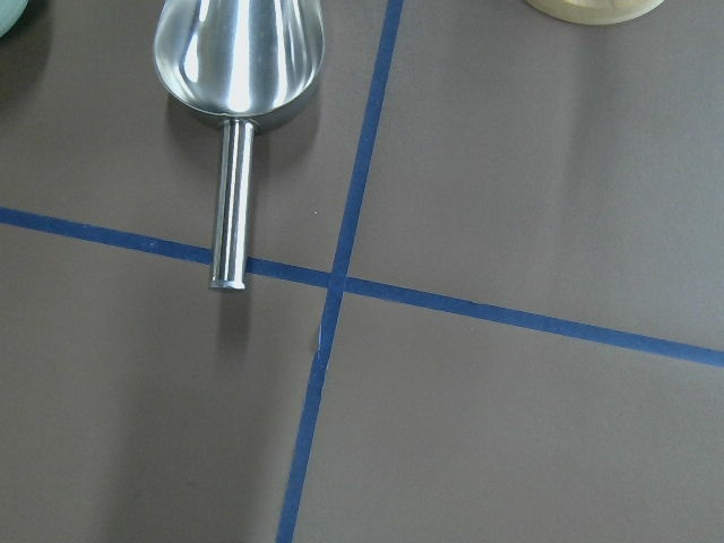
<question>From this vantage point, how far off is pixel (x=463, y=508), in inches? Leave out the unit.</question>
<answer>12.7</answer>
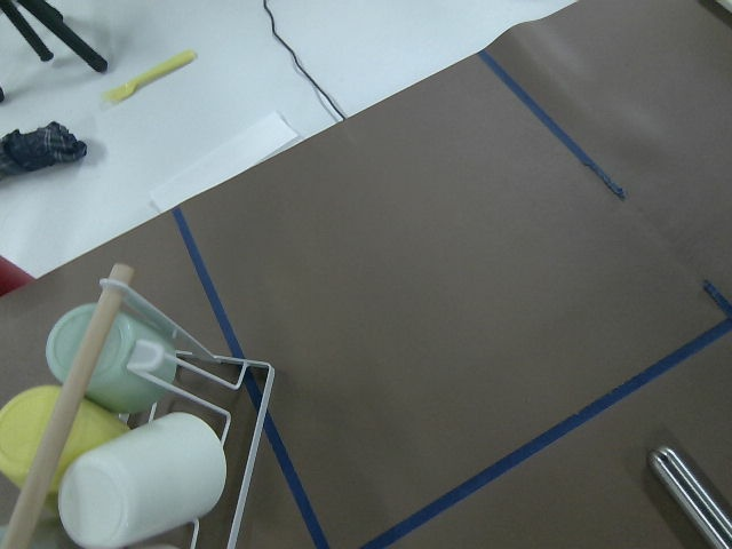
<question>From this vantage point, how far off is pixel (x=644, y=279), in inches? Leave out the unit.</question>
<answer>19.2</answer>
